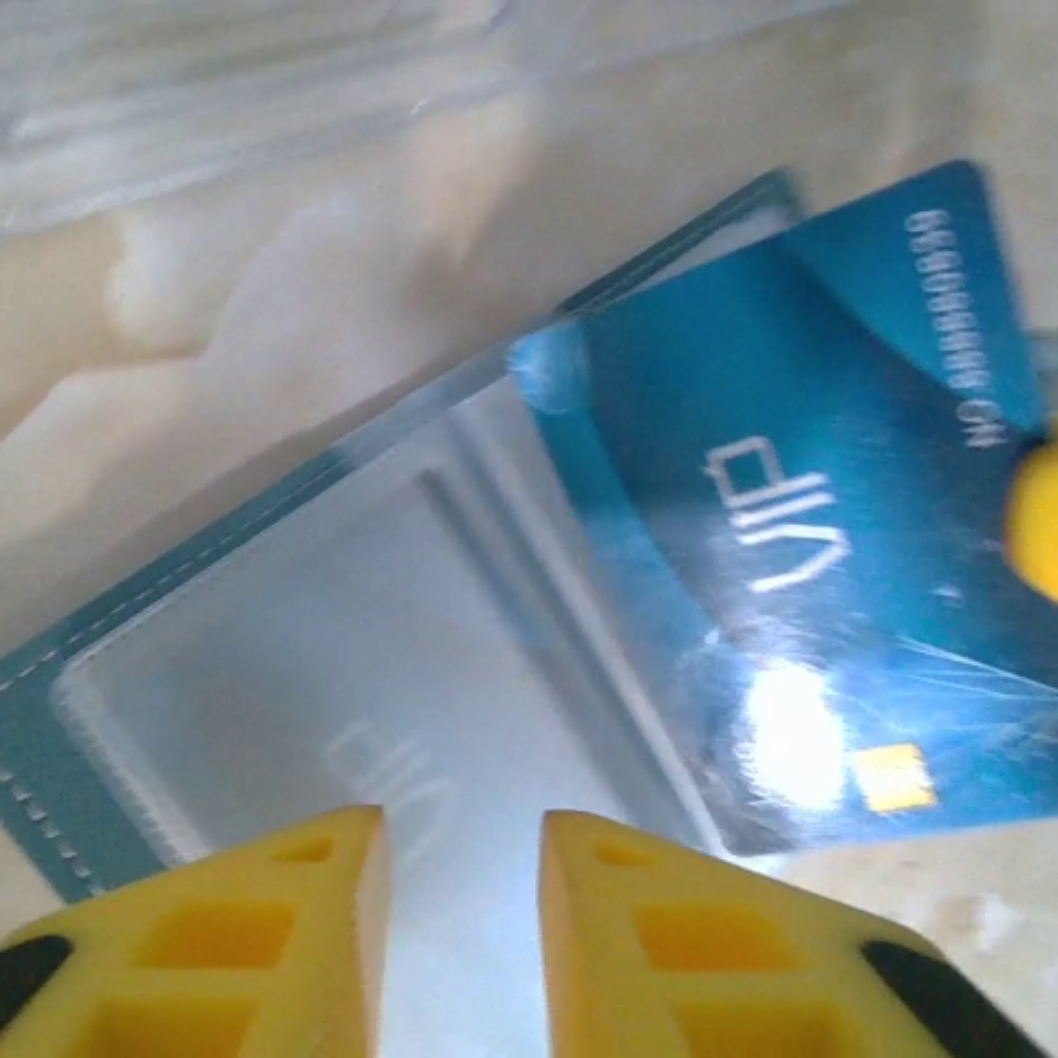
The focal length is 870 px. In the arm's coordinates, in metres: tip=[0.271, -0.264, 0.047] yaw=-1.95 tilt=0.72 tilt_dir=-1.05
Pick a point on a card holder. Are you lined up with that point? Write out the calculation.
Card holder: at (210, 728)
Where the gripper would land, going straight down: (377, 808)
Offset right in the image ≈ -0.022 m
Offset up in the image ≈ 0.011 m
Image right, in the arm's axes = (cos(yaw), sin(yaw)) = (cos(-1.95), sin(-1.95)) = (-0.370, -0.929)
Image up, in the arm's axes = (-sin(yaw), cos(yaw)) = (0.929, -0.370)
Move = offset right × image right + offset up × image up = -0.022 × (-0.370, -0.929) + 0.011 × (0.929, -0.370) = (0.018, 0.016) m
Goal = tip + move = (0.271, -0.264) + (0.018, 0.016) = (0.289, -0.248) m
Distance to move = √(0.018² + 0.016²) = 0.024 m
Lined up (within 0.02 m)? 0.024 ≥ 0.02, so no
